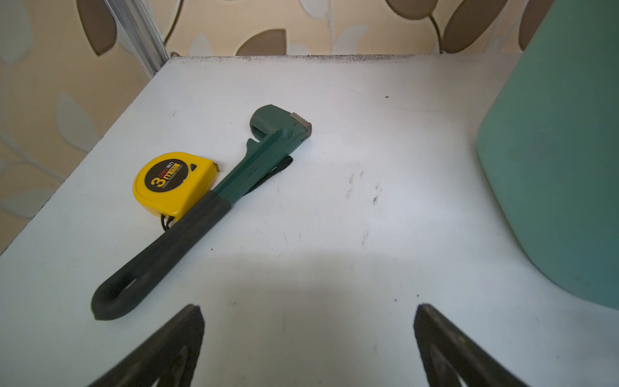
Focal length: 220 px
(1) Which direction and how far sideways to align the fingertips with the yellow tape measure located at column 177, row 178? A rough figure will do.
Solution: 4 inches to the left, roughly.
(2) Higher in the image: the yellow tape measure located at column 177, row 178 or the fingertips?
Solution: In the image, the yellow tape measure located at column 177, row 178 appears higher than the fingertips.
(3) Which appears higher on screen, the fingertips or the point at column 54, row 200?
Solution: In the camera image, the point at column 54, row 200 appears higher than the fingertips.
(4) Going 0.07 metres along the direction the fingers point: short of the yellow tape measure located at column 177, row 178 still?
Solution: yes
